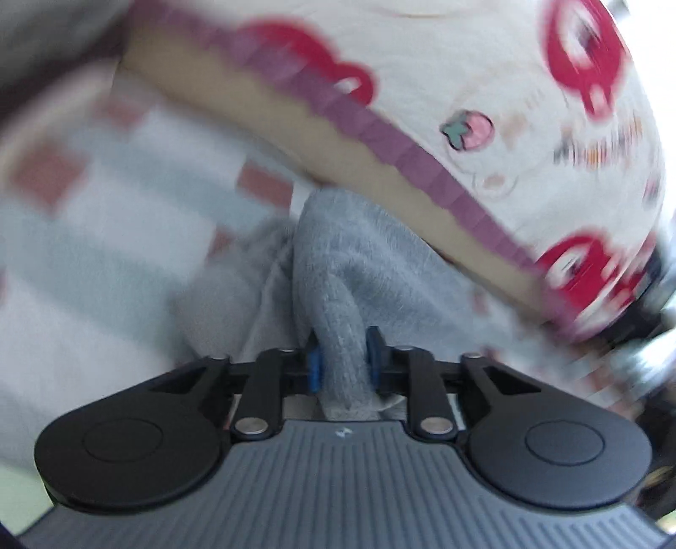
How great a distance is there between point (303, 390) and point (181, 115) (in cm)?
37.8

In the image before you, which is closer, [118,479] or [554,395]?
[118,479]

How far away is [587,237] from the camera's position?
0.474 meters

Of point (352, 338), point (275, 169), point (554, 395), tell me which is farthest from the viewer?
point (275, 169)

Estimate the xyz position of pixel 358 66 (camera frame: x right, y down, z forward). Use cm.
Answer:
(2.0, -25.2, 33.1)

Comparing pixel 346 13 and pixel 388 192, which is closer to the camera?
pixel 346 13

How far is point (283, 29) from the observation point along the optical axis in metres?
0.295

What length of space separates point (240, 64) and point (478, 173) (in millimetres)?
369

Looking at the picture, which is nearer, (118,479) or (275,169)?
(118,479)

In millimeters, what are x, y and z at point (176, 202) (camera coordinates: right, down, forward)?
(-150, -62, 253)

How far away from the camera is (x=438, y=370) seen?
3.70 inches

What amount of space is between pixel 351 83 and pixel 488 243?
0.351m

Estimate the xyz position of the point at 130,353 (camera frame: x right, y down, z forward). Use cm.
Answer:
(-13.2, 5.2, 16.0)

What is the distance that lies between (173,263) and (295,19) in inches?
12.26

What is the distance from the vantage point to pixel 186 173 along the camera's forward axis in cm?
28.0

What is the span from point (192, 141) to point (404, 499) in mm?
376

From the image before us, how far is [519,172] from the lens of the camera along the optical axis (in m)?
0.413

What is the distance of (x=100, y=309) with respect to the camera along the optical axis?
0.160 metres

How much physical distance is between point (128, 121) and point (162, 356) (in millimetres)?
265

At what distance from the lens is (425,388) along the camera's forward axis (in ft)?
0.256

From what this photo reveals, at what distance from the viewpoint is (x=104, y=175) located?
0.209 metres

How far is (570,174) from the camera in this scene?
398 mm

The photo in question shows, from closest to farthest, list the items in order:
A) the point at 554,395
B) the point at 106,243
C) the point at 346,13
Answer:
the point at 554,395, the point at 106,243, the point at 346,13
